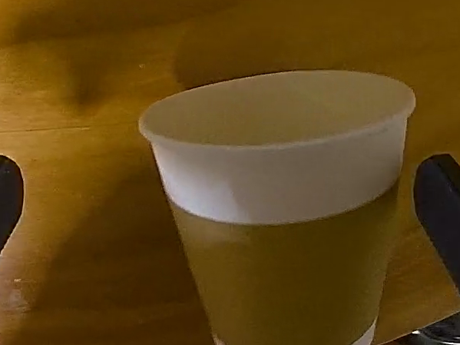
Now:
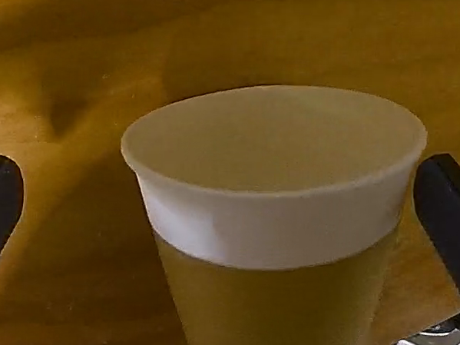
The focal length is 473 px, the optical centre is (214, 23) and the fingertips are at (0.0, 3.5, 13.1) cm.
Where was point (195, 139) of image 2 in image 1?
[213, 114]
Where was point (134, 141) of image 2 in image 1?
[152, 118]
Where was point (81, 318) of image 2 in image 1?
[117, 301]
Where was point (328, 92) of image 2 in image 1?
[339, 73]
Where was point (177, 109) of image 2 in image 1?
[200, 91]
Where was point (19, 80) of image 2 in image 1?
[63, 69]
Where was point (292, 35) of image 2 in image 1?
[311, 27]
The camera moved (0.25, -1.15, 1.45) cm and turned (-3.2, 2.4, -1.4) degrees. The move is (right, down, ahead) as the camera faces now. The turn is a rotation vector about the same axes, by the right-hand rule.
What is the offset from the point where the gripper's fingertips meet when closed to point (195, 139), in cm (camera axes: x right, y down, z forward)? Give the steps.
Same point in image 1: (213, 114)
Lens distortion: small
With the camera's turn undone = (213, 114) rotated by (3.2, -2.4, 1.4) degrees = (191, 87)
Parallax in y = 87 - 139 = -52 px
Pixels from centre = 87 - 23 = 64 px
Depth = (focal length × move down - pixels from centre × move ahead) / parallax = (473 × (-1.15) - 64 × 1.45) / (-52) = (-543.95 - 92.8) / (-52) = -636.75 / (-52) = 12.2 cm
Right of the camera = (x - centre x) × depth / focal length = (195 - 214) × 12.2 / 473 = -0.5 cm
Down from the camera = (y - centre y) × depth / focal length = (139 - 23) × 12.2 / 473 = 3.0 cm
Offset = (right, down, depth) - fingertips = (-0.5, 3.0, 12.2) - (0.0, 3.5, 13.1) = (-0.5, -0.5, -0.9) cm
Is that point where the fingertips would close? yes
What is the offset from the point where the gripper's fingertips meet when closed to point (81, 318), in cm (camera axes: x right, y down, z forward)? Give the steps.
Same point in image 1: (117, 301)
Lens distortion: too large to triangulate
Estimated depth ≈ 13.3 cm
Right of the camera ≈ -4.5 cm
Down from the camera ≈ 10.0 cm
Offset = (right, down, depth) - fingertips = (-4.5, 10.0, 13.3) - (0.0, 3.5, 13.1) = (-4.5, 6.5, 0.2) cm
Is that point where the fingertips would close? no
